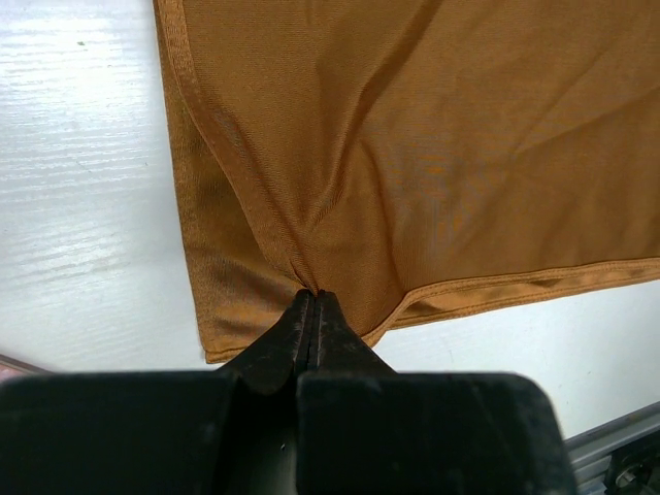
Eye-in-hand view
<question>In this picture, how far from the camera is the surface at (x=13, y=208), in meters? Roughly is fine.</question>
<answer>Looks like 0.15 meters.</answer>
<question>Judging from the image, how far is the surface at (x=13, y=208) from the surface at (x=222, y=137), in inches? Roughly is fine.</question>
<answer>I'd say 3 inches.</answer>
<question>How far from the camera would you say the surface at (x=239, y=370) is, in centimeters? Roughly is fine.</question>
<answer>About 8 centimeters from the camera.</answer>
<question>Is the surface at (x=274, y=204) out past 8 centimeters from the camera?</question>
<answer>Yep</answer>
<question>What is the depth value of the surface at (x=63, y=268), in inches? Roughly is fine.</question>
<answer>6 inches or so.</answer>
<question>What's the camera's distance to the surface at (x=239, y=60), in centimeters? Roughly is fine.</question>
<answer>About 16 centimeters.</answer>
